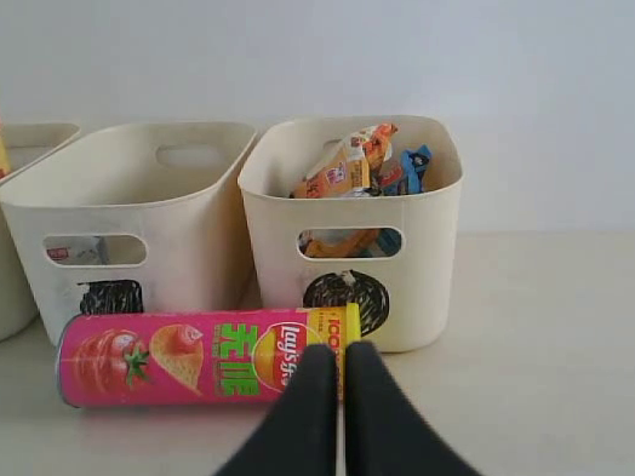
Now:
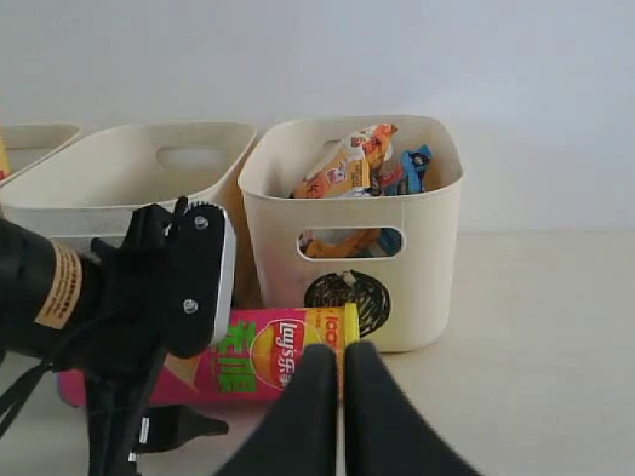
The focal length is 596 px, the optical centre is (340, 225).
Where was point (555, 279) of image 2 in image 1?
[554, 279]
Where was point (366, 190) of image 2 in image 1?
[366, 190]
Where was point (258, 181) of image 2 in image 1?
[258, 180]
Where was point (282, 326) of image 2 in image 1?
[284, 330]
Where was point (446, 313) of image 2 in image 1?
[445, 313]
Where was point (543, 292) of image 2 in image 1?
[542, 292]
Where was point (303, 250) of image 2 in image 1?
[303, 250]
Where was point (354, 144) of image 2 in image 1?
[354, 144]
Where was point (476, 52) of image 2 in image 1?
[476, 52]
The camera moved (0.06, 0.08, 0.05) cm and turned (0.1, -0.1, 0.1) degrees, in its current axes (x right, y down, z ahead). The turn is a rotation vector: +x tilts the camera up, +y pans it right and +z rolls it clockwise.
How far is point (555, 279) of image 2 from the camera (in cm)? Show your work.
Match in image 1: (554, 279)
Lens distortion: small
With the camera's turn undone = (554, 279) rotated by (-0.1, 0.1, -0.1) degrees = (555, 280)
Disparity in y = 280 - 279 = 1 px, too small to triangulate
Depth ~ 58.5 cm
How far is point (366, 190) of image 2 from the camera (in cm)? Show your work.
Match in image 1: (366, 190)
Lens distortion: small
With the camera's turn undone = (366, 190) rotated by (-0.1, 0.1, -0.1) degrees = (367, 191)
Disparity in x = 367 - 366 = 1 px, too small to triangulate
Depth ~ 50.5 cm
